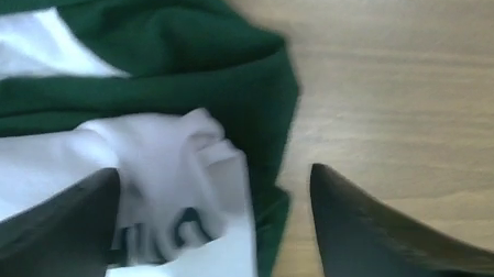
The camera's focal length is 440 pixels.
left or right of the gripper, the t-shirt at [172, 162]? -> left
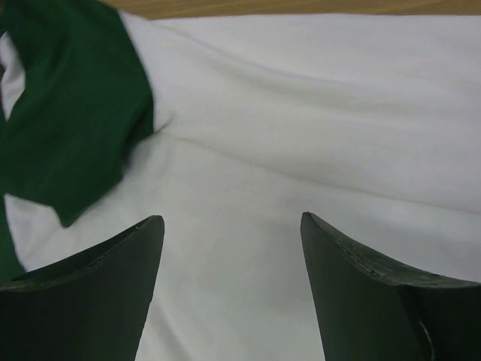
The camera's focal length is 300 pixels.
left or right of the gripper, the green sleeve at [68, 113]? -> left
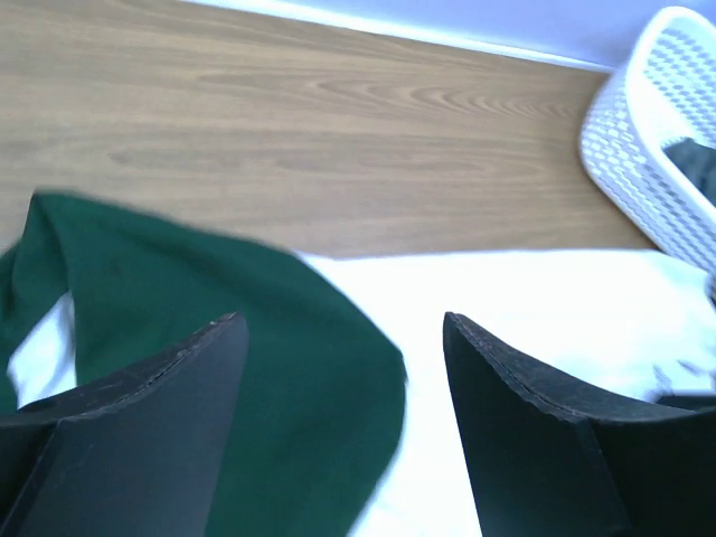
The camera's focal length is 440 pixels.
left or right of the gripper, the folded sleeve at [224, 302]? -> left
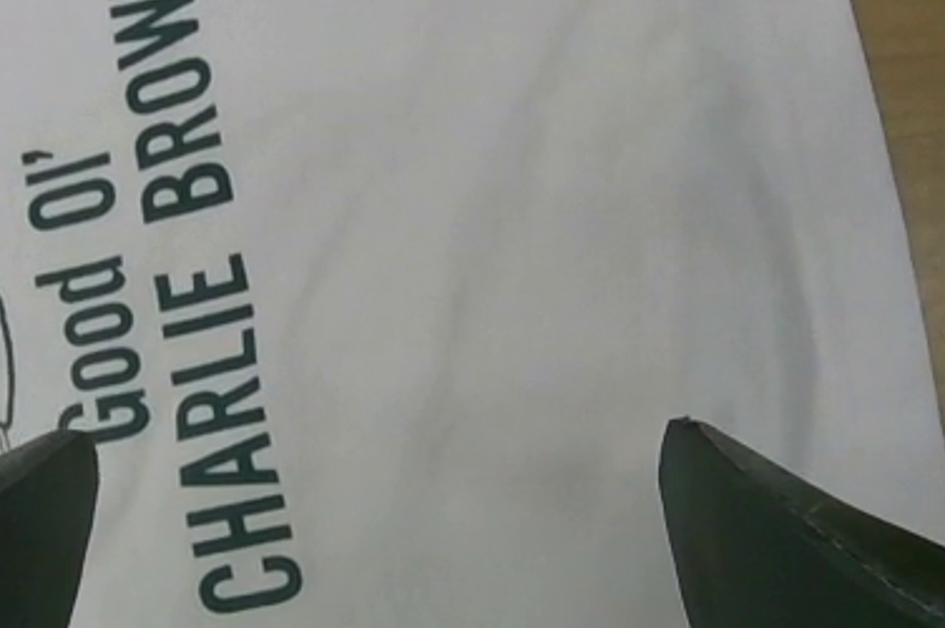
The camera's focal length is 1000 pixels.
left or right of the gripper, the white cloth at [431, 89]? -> right
